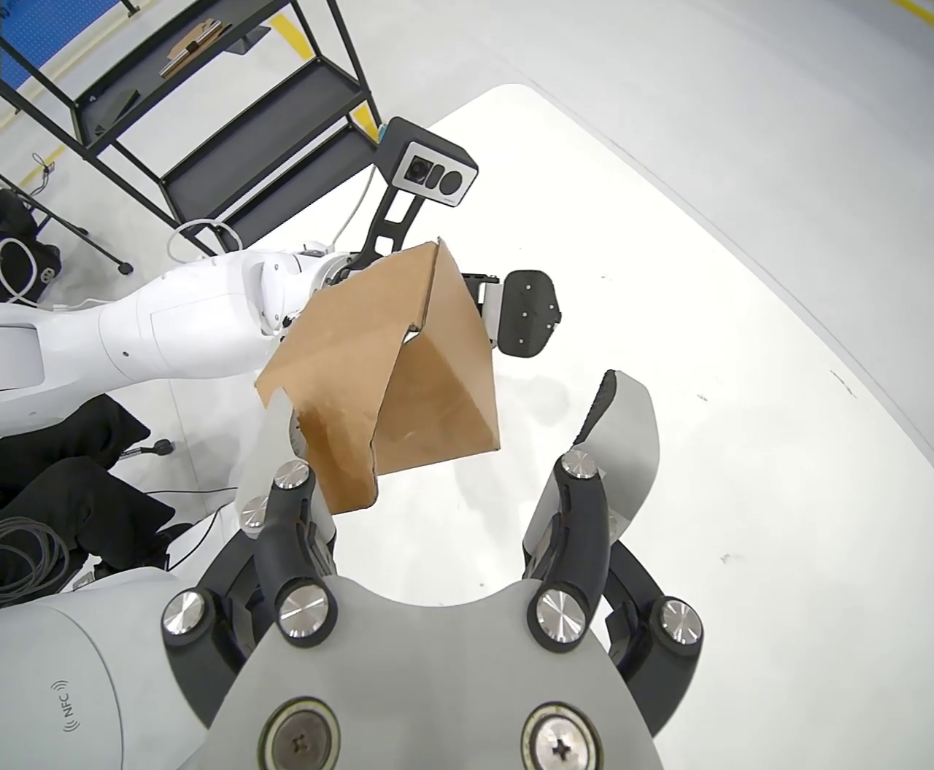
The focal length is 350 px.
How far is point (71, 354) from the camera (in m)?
0.28
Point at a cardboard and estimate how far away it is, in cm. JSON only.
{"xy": [371, 397], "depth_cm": 12.3}
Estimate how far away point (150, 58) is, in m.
0.87
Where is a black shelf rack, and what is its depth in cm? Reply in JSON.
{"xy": [312, 105], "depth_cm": 110.5}
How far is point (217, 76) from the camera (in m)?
1.77
